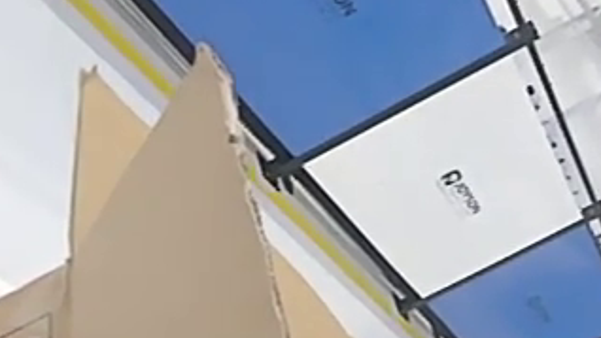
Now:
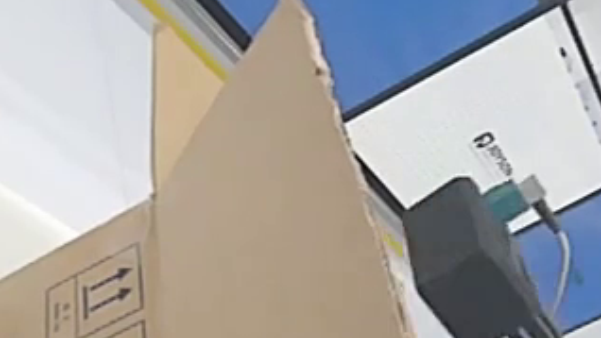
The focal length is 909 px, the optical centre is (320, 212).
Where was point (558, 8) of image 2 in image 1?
[525, 47]
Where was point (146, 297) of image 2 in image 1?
out of view
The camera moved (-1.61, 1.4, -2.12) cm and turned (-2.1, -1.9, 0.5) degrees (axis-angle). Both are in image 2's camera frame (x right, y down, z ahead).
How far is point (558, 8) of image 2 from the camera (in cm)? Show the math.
In image 1: (525, 47)
Lens distortion: small
With the camera's turn undone = (525, 47) rotated by (2.1, 1.9, -0.5) degrees = (557, 9)
Parallax in x = 557 − 558 = -1 px, too small to triangulate
Estimated depth ≈ 320.0 cm
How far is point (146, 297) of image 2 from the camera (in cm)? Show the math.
In image 1: out of view, so can't triangulate
Estimated depth ≈ 34.6 cm
